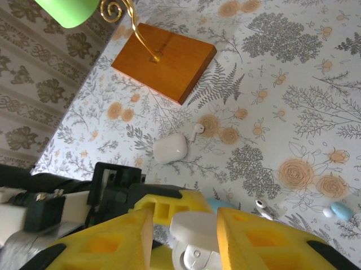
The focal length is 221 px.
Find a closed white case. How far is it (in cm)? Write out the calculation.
Pixel: (170, 148)
Edges: (152, 152), (186, 144)
Apparent size = √((186 - 152)² + (152 - 144)²) = 35 px
Real size ≈ 5.9 cm
Depth = focal length × real size / apparent size = 221 × 5.9 / 35 = 37.3 cm
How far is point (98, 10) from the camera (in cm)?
58.3
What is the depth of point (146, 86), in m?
0.449
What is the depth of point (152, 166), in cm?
38.7
